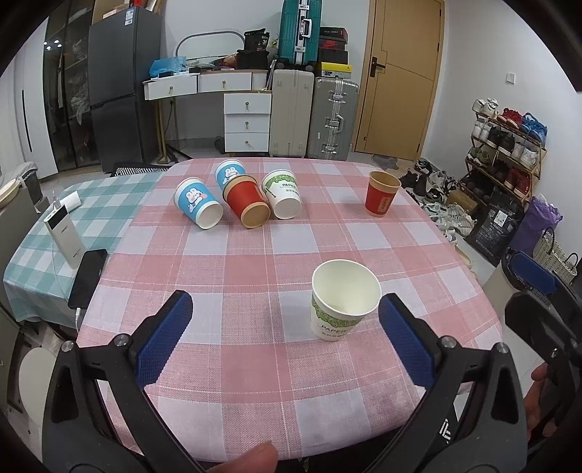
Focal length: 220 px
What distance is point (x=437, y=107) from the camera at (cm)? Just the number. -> 194.7
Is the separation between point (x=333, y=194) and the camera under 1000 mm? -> yep
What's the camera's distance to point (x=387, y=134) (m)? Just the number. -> 2.183
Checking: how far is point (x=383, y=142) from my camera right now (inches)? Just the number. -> 88.3
